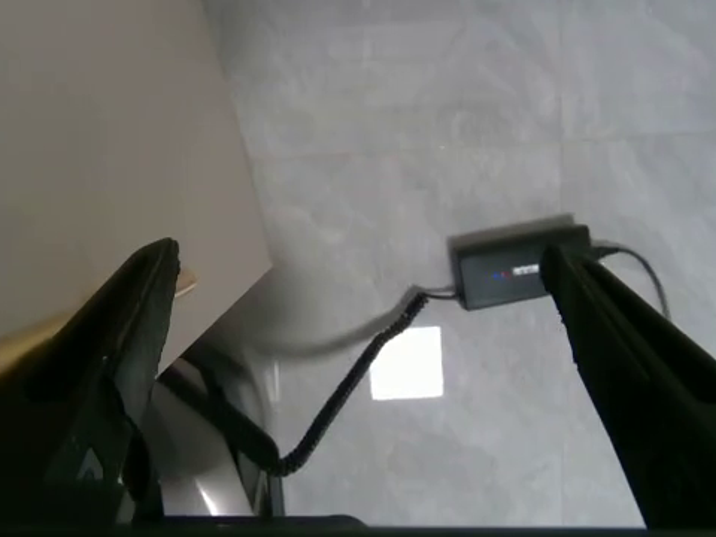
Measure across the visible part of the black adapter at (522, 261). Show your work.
True size ~ 9.8 cm
Edges: (517, 233), (530, 299)
Size in the image = sqrt((530 - 517)**2 + (299 - 233)**2) = 67 px
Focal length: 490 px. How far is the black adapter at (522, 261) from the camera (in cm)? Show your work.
Distance from the camera = focal length * true size / size in the image = 490 * 9.8 / 67 = 71.7 cm
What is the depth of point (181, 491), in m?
0.552
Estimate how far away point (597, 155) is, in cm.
71.9
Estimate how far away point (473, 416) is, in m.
0.782
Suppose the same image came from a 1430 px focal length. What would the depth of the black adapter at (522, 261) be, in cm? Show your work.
Distance from the camera = focal length * true size / size in the image = 1430 * 9.8 / 67 = 209.2 cm
